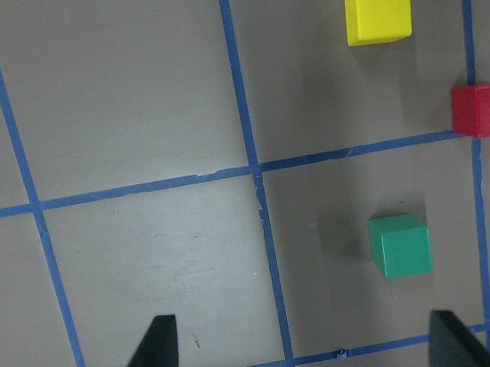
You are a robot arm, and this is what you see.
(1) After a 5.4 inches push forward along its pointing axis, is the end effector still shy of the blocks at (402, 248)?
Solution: yes
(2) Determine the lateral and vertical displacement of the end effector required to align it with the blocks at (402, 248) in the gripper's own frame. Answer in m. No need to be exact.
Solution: 0.12 metres to the right, 0.05 metres down
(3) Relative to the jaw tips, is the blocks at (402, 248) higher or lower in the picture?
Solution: higher
